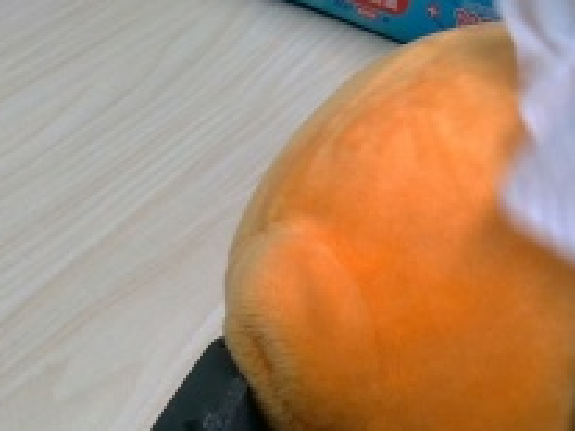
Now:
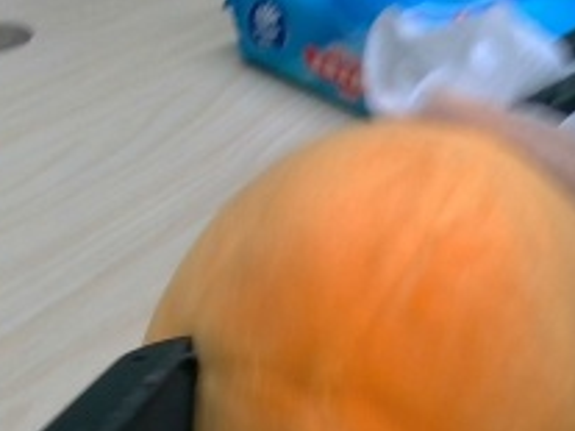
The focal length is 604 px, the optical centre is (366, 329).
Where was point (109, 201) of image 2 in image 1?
[127, 145]
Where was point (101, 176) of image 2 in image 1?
[116, 120]
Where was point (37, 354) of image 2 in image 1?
[70, 307]
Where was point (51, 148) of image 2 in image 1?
[61, 95]
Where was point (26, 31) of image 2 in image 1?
out of view
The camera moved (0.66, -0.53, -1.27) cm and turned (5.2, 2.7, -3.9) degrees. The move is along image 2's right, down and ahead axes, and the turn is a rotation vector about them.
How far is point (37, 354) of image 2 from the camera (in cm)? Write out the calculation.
Same point in image 1: (70, 307)
Lens distortion: small
With the camera's turn undone = (70, 307) rotated by (-5.2, -2.7, 3.9) degrees = (34, 340)
Shift in y = 340 − 354 = -14 px
Pixels from centre = 340 − 329 = 11 px
Depth = (focal length × move down − pixels from centre × move ahead) ÷ shift = (604 × (-0.53) − 11 × (-1.27)) ÷ (-14) = (-320.12 − (-13.97)) ÷ (-14) = -306.15 ÷ (-14) = 21.9 cm
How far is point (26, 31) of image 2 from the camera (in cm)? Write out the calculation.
Same point in image 1: out of view, so can't triangulate
Estimated depth ≈ 39.5 cm
